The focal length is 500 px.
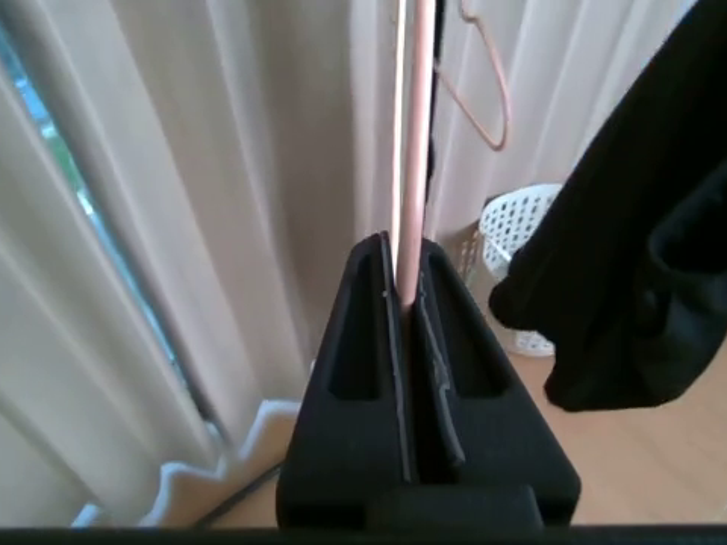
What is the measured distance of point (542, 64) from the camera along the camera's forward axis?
1004mm

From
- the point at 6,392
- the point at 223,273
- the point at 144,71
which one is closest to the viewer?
the point at 144,71

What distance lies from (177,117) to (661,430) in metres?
1.299

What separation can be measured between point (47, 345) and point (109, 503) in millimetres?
439

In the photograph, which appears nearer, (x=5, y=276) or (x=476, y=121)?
(x=5, y=276)

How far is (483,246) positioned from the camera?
1.230 m

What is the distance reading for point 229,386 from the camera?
1032mm

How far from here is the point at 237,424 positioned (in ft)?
3.677

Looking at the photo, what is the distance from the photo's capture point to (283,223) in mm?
926

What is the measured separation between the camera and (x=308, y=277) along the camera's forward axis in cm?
105.9

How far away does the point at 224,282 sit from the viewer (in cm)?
86.7

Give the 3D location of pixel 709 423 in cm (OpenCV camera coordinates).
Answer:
(87.6, 38.2, 124.5)

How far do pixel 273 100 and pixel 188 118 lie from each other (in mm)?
135

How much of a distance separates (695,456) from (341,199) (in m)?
1.063

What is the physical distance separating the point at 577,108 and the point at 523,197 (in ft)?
0.853

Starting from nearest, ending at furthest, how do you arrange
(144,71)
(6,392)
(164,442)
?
1. (144,71)
2. (6,392)
3. (164,442)

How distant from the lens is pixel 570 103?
1.174 metres

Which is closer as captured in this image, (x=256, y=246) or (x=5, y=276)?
(x=5, y=276)

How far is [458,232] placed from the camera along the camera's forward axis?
1.279 m

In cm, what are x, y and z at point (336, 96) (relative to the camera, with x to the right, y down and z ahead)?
(-4.0, -26.4, 73.8)

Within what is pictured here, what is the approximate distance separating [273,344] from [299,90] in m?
0.545

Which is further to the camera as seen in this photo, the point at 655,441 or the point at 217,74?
the point at 655,441

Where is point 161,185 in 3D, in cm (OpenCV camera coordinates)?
(-27.2, -11.7, 66.3)
